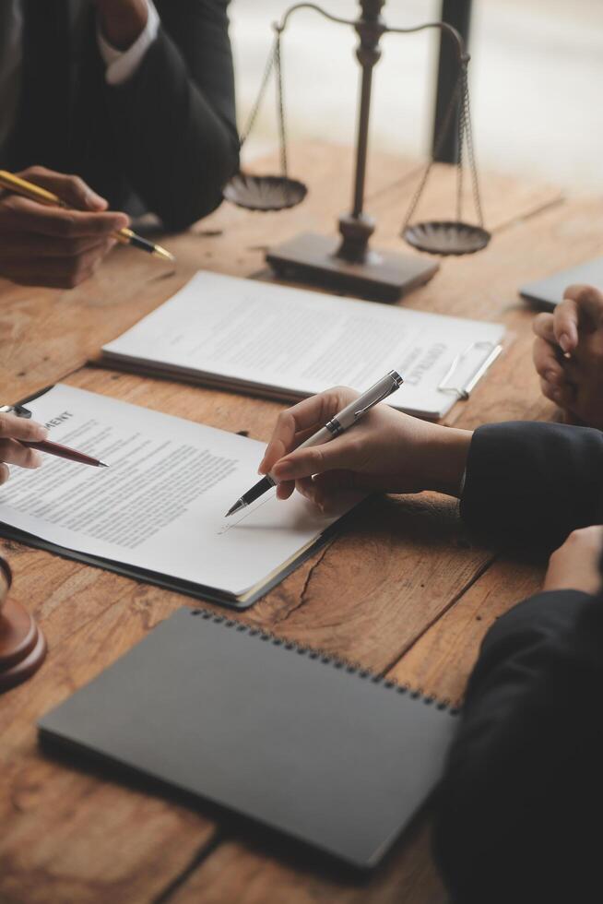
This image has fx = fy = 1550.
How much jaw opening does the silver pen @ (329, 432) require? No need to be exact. Just about 0.01 m.
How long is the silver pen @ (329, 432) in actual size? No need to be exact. It's 0.14 m long.
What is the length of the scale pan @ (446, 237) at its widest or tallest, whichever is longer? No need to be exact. Maybe 0.07 m.
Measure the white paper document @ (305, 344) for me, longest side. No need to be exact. I make the white paper document @ (305, 344) about 0.28 m.
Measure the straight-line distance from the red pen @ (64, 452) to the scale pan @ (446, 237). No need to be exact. I get 0.44 m.
